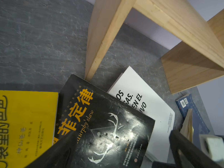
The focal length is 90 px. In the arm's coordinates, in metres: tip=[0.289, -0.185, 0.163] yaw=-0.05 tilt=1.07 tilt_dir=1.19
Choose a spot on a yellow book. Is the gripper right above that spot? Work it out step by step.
Yellow book: pixel (18, 127)
Where the gripper would land: (89, 138)
Error right in the picture ~ -0.111 m
Error up in the picture ~ 0.015 m
Picture right, in the arm's axes = (cos(yaw), sin(yaw)) = (cos(-0.05), sin(-0.05)) = (0.999, -0.050)
Picture up, in the arm's axes = (-sin(yaw), cos(yaw)) = (0.050, 0.999)
Move = error right * picture right + error up * picture up = -0.111 * (0.999, -0.050) + 0.015 * (0.050, 0.999) = (-0.110, 0.021) m
New position = tip + move = (0.289, -0.185) + (-0.110, 0.021) = (0.179, -0.164) m
Distance to move = sqrt((-0.110)**2 + 0.021**2) = 0.112 m
Lined up (within 0.02 m)? 0.112 >= 0.02, so no
